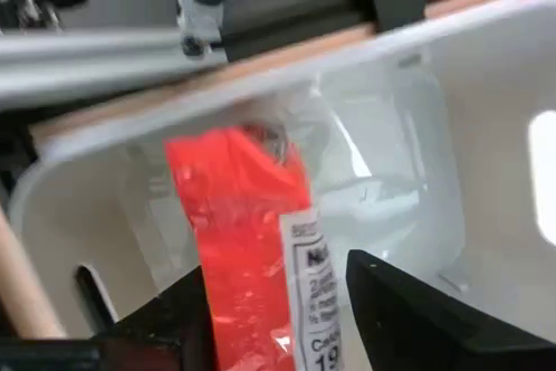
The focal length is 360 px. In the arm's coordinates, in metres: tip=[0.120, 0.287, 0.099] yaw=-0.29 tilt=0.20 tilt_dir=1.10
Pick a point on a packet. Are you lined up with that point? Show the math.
Packet: at (269, 351)
Going straight down, the gripper lands at: (287, 264)
Error right in the picture ≈ -0.008 m
Error up in the picture ≈ -0.009 m
Picture right, in the arm's axes = (cos(yaw), sin(yaw)) = (cos(-0.29), sin(-0.29)) = (0.958, -0.286)
Picture up, in the arm's axes = (-sin(yaw), cos(yaw)) = (0.286, 0.958)
Move = error right × picture right + error up × picture up = -0.008 × (0.958, -0.286) + (-0.009) × (0.286, 0.958) = (-0.010, -0.006) m
Goal = tip + move = (0.120, 0.287) + (-0.010, -0.006) = (0.110, 0.281) m
Length of the move = √((-0.010)² + (-0.006)²) = 0.012 m
Lined up (within 0.02 m)? 0.012 < 0.02, so yes
